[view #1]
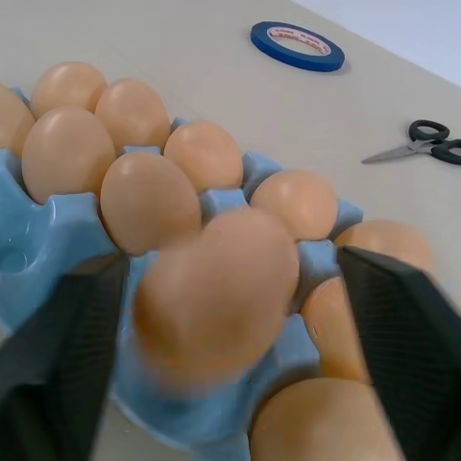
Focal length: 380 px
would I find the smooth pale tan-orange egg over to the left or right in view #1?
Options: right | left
left
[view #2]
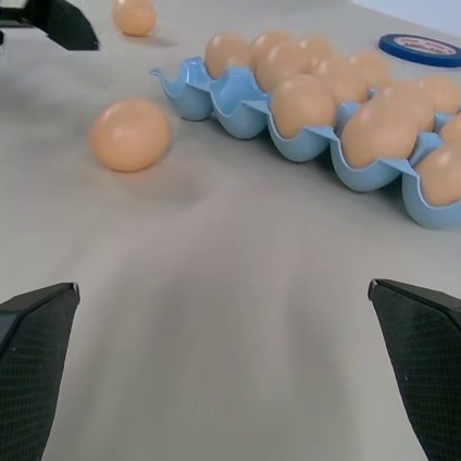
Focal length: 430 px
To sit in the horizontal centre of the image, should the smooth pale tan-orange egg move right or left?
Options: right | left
right
